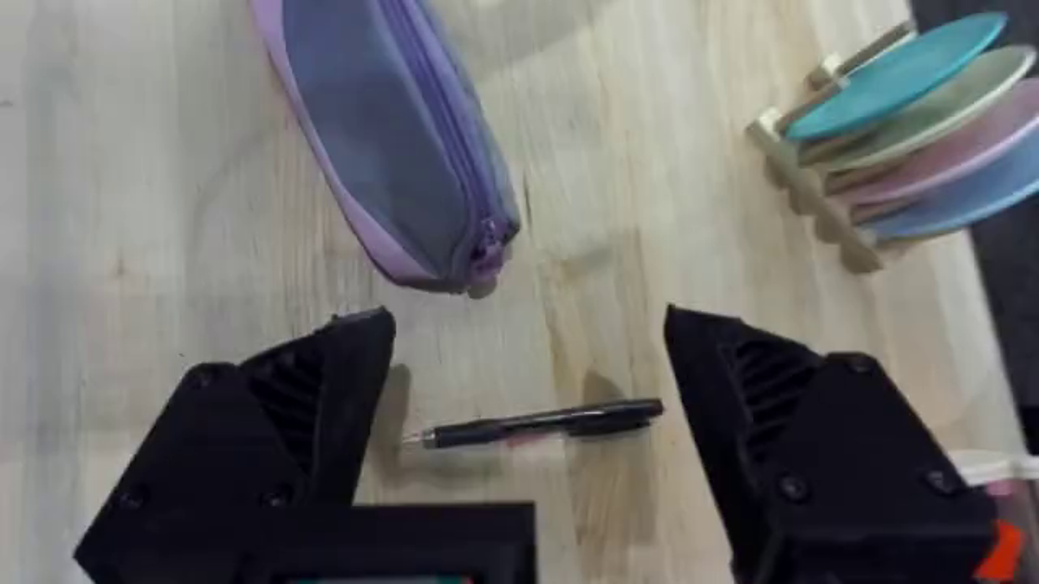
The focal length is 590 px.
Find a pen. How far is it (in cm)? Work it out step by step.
Position in the image: (544, 422)
Opposite edges: (408, 446), (662, 410)
Apparent size = √((662 - 408)² + (446 - 410)²) = 257 px
Physical size ≈ 14.0 cm
Distance from the camera = focal length × physical size / apparent size = 590 × 14.0 / 257 = 32.1 cm
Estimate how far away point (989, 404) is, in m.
0.39
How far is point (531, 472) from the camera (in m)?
0.32
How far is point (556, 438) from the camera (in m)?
0.33
